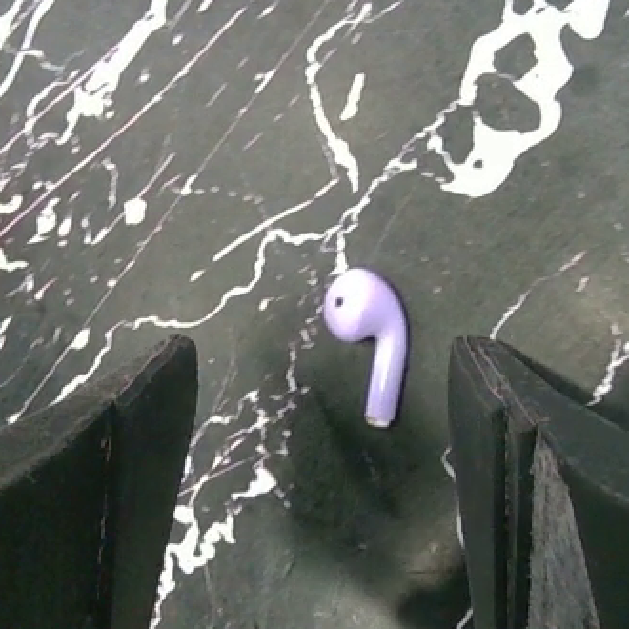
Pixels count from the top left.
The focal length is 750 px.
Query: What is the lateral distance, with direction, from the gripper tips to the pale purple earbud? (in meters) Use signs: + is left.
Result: -0.009
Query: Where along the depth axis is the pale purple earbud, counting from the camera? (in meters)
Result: 0.162
